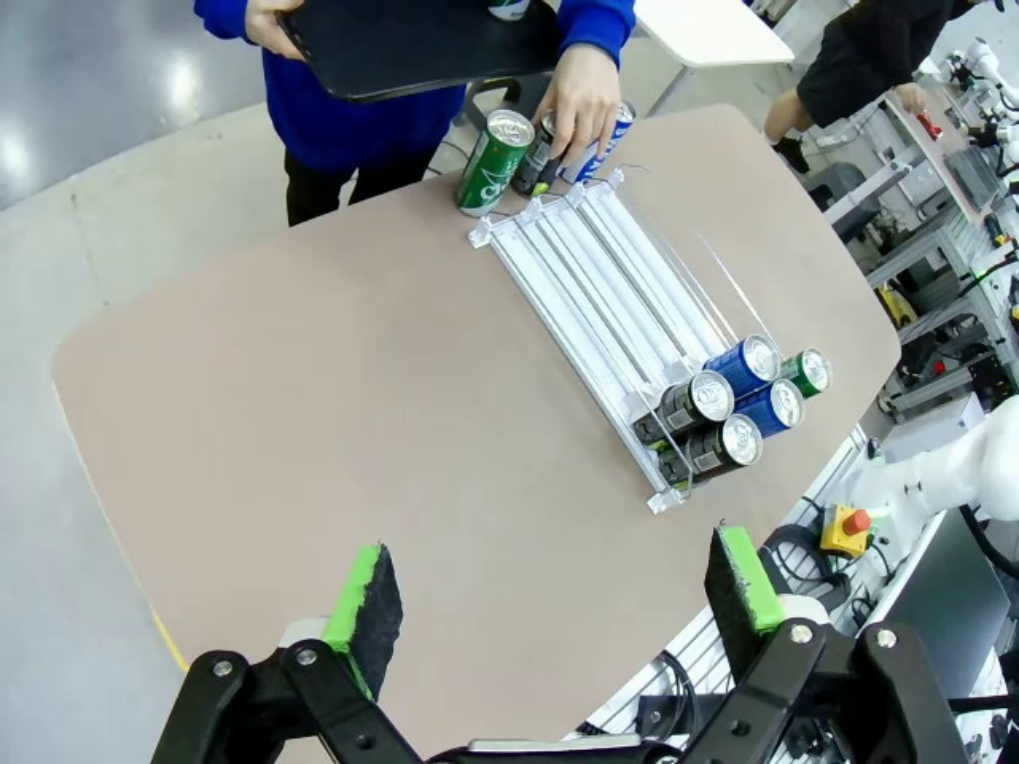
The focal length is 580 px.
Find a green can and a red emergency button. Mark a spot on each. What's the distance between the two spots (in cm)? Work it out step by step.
Green can: at (507, 136), depth ≈ 55.1 cm
Red emergency button: at (857, 524), depth ≈ 79.3 cm
Gap across the image ≈ 73.7 cm
Depth gap = 79.3 - 55.1 = 24.2 cm
Straight-line distance = sqrt(gap across the image^2 + depth gap^2) = sqrt(73.7^2 + 24.2^2) = 77.6 cm
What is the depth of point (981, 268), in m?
1.679
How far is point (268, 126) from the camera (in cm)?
163.4
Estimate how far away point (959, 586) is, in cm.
78.7
